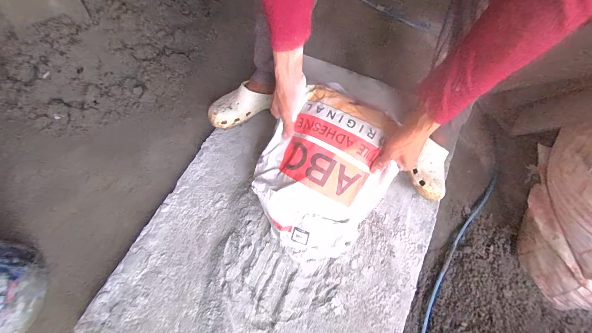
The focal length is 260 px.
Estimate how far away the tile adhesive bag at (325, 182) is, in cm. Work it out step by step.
Edges: (377, 109), (291, 255)
Real size ≈ 34.3 cm
Size in the image = √((377 − 291)² + (255 − 109)²) = 169 px
Distance = focal length × real size / size in the image = 260 × 34.3 / 169 = 52.8 cm
